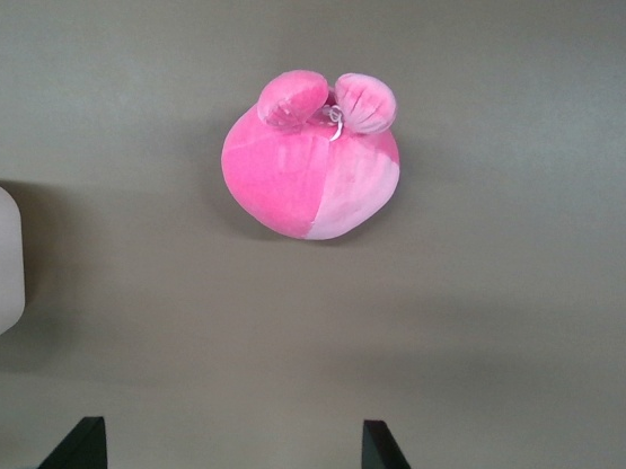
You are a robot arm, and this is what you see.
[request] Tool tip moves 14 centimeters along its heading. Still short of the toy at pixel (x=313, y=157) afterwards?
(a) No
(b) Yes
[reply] b
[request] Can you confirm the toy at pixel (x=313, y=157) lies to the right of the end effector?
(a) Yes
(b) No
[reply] a
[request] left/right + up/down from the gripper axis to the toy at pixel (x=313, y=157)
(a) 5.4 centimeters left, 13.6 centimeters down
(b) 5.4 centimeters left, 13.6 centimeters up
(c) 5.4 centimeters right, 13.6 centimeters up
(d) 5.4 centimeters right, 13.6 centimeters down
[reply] c
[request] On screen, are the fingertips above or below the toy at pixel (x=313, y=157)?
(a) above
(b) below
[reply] b
